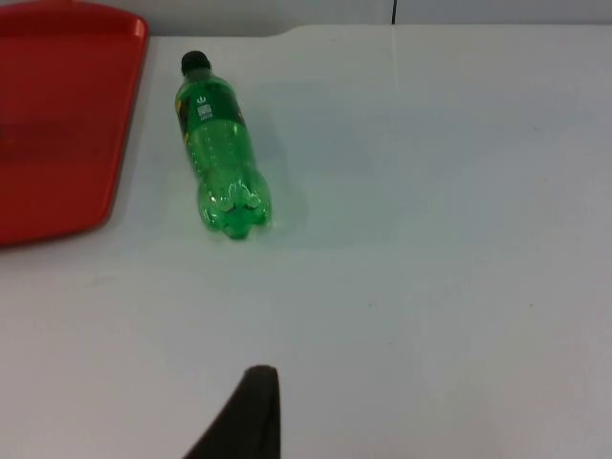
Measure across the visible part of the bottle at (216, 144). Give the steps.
Physical size ≈ 5.6 cm
Edges: (187, 151), (249, 137)
Size in pixels = √((249 - 187)² + (151 - 137)²) = 64 px
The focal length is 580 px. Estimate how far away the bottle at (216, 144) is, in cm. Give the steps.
Depth = focal length × physical size / size in pixels = 580 × 5.6 / 64 = 50.8 cm
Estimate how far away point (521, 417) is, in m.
0.400
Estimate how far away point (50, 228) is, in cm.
50.8
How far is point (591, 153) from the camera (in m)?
0.568
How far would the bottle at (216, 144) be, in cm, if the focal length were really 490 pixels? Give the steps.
Depth = focal length × physical size / size in pixels = 490 × 5.6 / 64 = 42.9 cm
